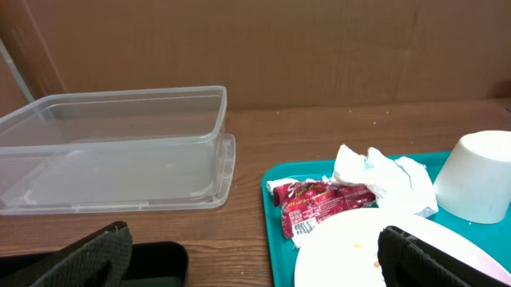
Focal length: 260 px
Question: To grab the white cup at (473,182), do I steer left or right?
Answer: right

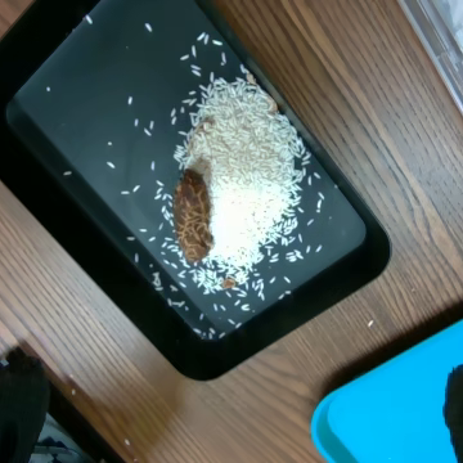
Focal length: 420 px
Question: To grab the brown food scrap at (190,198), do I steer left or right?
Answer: left

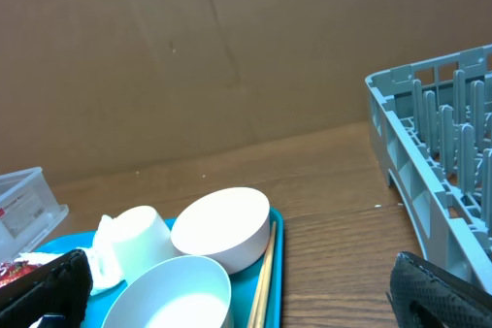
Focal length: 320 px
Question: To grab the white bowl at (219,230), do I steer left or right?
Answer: left

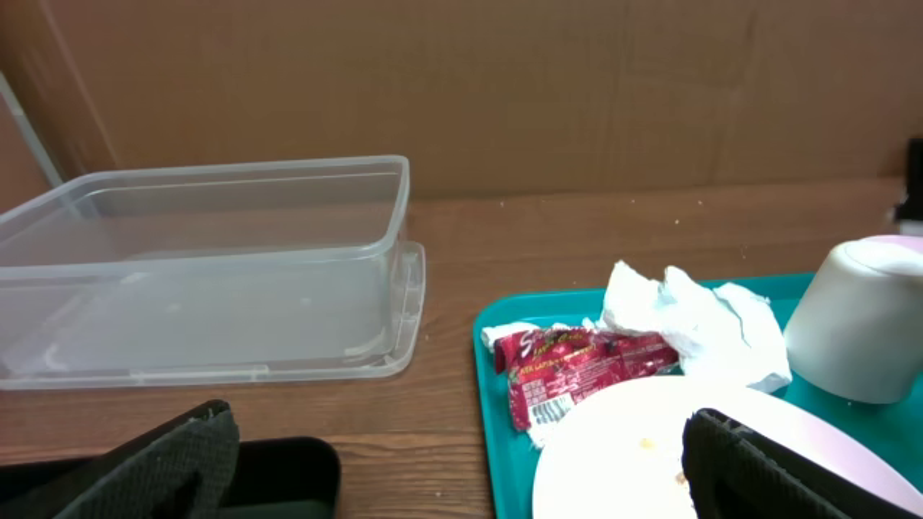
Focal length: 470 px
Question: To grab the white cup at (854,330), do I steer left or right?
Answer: right

